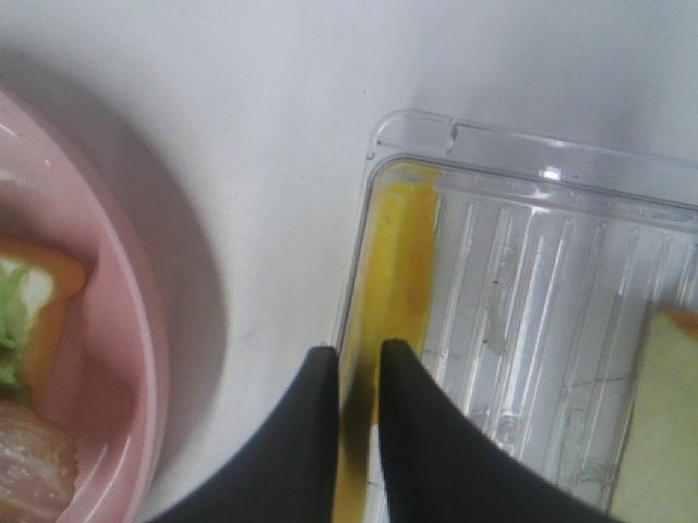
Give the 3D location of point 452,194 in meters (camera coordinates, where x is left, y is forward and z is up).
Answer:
(-0.034, 0.181, 0.016)

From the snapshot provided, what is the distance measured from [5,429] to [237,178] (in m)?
0.10

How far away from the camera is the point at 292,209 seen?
7.20 inches

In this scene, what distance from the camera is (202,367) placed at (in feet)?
0.63

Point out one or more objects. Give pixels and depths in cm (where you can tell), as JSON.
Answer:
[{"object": "tray", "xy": [524, 147], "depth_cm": 17.8}, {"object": "cheese slice", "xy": [395, 256]}]

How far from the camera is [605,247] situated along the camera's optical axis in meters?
0.18

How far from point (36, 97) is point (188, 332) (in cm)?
9.2

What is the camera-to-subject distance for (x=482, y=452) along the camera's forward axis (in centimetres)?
7.6

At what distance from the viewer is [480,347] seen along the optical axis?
7.42 inches

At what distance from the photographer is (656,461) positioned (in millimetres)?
173

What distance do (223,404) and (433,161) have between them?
11.2cm

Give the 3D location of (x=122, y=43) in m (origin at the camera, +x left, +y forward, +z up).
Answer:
(0.073, 0.176, 0.064)

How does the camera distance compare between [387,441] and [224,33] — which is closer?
[387,441]

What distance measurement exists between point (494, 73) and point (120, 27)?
12.0 cm

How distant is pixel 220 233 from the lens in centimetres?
18.5

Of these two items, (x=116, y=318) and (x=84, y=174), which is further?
(x=116, y=318)

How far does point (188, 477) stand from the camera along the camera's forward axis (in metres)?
0.20

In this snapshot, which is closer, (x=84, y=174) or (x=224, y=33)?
(x=84, y=174)
